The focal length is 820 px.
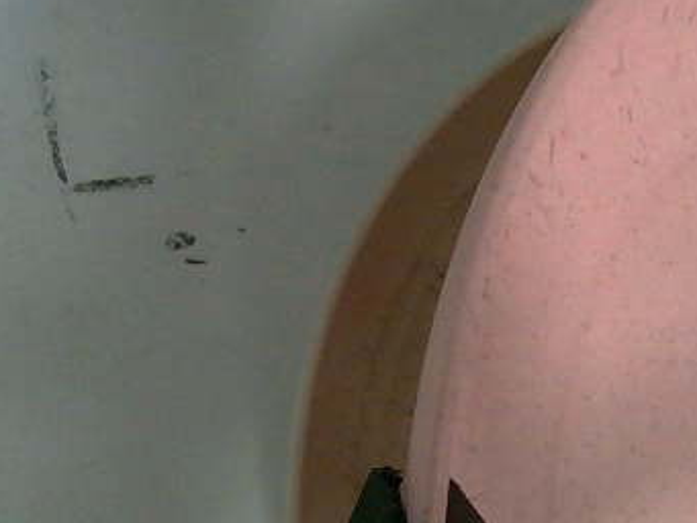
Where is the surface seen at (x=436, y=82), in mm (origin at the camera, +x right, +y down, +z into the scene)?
(20, -41, 192)

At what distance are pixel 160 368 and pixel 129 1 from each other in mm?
82

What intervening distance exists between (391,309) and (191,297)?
42 mm

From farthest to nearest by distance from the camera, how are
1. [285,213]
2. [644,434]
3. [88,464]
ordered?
[285,213] → [88,464] → [644,434]

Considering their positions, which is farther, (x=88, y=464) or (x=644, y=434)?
(x=88, y=464)

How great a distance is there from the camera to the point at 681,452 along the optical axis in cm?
13.4

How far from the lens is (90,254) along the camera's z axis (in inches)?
6.62

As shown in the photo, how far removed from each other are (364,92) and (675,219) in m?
0.078

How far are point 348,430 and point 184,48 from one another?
0.092 meters

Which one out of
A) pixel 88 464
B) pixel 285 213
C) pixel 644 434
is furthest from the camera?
pixel 285 213

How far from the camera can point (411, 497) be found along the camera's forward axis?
0.089 m

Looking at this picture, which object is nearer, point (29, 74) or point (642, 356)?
point (642, 356)

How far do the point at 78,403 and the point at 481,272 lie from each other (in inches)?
4.01

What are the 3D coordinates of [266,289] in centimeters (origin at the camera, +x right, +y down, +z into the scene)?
(-1.8, 0.6, 17.4)

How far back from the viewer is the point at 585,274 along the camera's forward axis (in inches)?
5.09

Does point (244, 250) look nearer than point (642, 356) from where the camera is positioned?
No

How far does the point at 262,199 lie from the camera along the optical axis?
178 millimetres

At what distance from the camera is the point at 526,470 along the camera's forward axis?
0.395 feet

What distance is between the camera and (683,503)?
0.133m

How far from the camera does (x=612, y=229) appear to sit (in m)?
0.133

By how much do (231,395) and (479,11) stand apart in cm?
10.8

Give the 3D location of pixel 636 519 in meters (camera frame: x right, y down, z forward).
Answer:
(0.046, 0.041, 0.129)

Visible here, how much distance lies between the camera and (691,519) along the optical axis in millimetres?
134
